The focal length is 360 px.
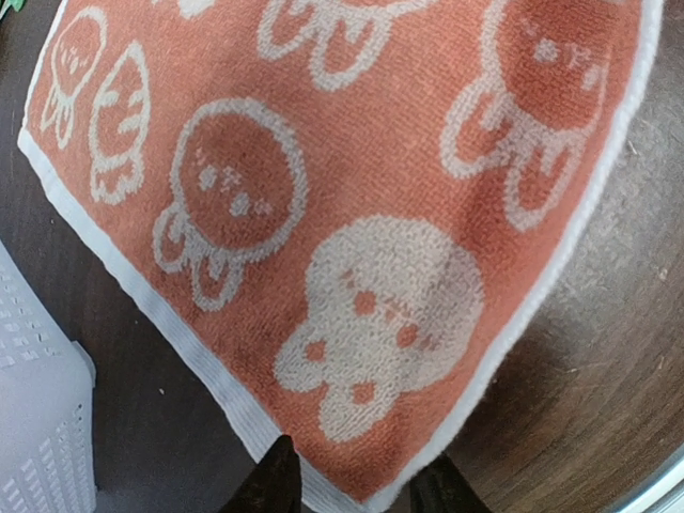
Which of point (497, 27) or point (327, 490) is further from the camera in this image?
point (327, 490)

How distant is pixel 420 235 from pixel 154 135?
9.4 centimetres

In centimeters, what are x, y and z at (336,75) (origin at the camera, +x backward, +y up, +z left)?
(-8.3, 4.9, 0.4)

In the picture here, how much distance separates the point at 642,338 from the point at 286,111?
0.378ft

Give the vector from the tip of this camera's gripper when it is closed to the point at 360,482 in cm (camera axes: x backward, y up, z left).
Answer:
(0.0, -1.1, -0.2)

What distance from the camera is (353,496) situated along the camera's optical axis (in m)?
0.09

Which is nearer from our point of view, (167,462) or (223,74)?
(223,74)

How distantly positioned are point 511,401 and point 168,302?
11.8 centimetres

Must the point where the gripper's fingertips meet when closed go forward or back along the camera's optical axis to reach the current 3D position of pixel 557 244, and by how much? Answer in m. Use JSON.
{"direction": "back", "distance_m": 0.018}

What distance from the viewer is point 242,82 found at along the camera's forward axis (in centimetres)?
9.1

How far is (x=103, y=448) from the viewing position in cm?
17.6

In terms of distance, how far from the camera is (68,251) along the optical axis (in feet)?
0.45

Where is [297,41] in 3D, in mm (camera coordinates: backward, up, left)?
(-84, 61, 14)

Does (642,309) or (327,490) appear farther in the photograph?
(327,490)

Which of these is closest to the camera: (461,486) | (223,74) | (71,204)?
(461,486)

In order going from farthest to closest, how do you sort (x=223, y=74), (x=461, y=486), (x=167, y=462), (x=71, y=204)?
1. (x=167, y=462)
2. (x=71, y=204)
3. (x=223, y=74)
4. (x=461, y=486)

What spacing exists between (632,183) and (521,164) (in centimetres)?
3.1

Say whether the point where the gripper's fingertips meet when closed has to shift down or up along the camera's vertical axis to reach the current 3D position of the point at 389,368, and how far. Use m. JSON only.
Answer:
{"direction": "up", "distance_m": 0.026}

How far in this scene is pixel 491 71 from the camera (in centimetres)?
7.1

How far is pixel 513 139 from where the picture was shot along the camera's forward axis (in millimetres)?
74

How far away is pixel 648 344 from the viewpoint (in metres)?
0.07

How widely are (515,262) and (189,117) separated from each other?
0.10m

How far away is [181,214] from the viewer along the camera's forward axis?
0.11m

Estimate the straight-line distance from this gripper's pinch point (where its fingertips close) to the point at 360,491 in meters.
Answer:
0.01

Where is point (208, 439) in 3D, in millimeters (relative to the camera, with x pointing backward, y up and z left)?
(-132, -73, 60)

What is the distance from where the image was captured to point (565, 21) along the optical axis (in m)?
0.06

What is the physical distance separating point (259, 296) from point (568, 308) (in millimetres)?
86
